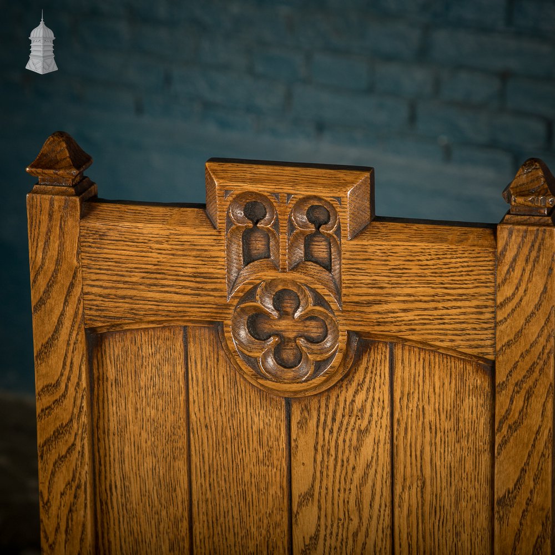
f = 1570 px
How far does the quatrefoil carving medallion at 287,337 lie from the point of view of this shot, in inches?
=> 67.2 inches.
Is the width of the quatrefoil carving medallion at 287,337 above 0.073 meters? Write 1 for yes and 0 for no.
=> 1
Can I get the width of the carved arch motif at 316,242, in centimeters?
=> 5.5 centimeters.
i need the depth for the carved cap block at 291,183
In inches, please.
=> 64.2 inches.
